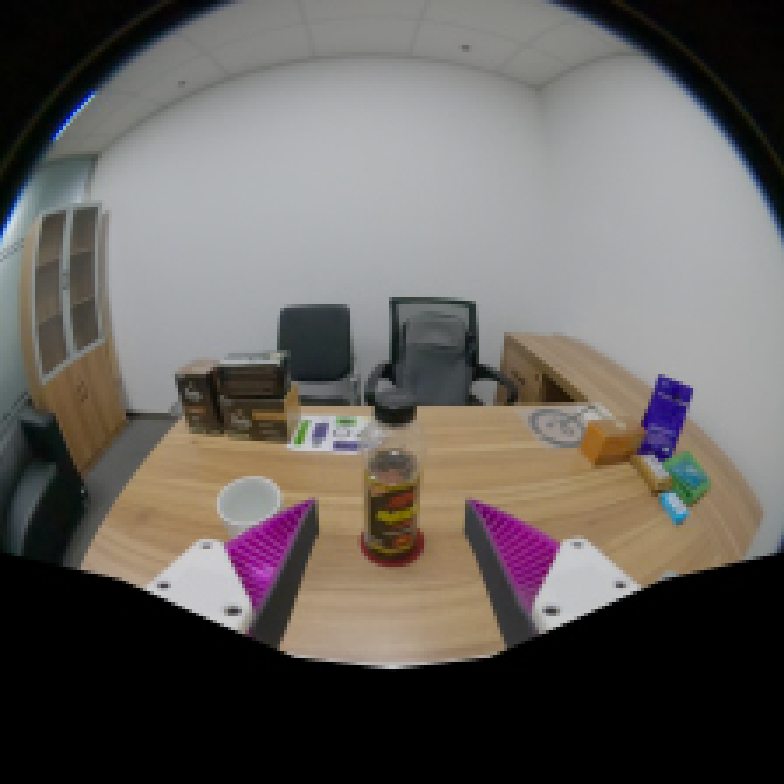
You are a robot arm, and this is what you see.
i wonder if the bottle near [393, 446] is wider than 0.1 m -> no
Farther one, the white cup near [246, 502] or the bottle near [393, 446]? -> the white cup
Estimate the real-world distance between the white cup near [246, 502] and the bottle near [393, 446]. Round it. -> approximately 24 cm
